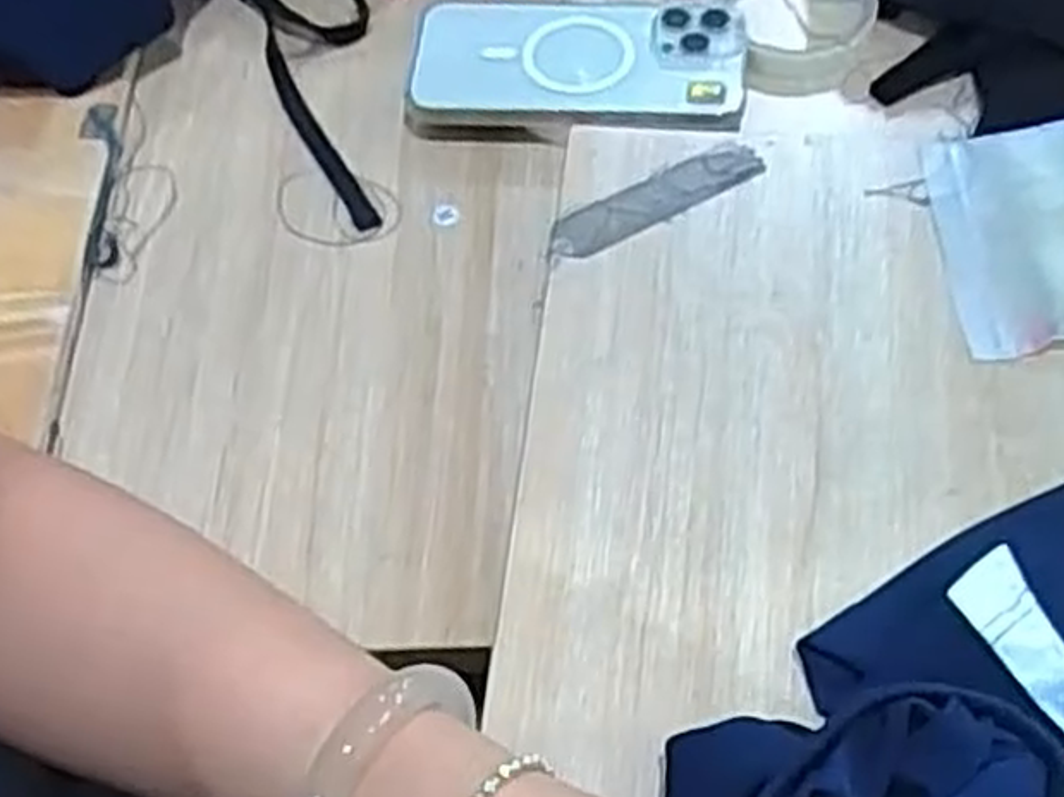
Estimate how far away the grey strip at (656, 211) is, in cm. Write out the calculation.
Endpoints: (548, 256), (760, 154)
Actual span ≈ 10.1 cm
Span in the image = √((760 - 548)² + (256 - 154)²) = 235 px
Focal length ≈ 1210 px
Distance = focal length × actual span / span in the image = 1210 × 10.1 / 235 = 52.0 cm
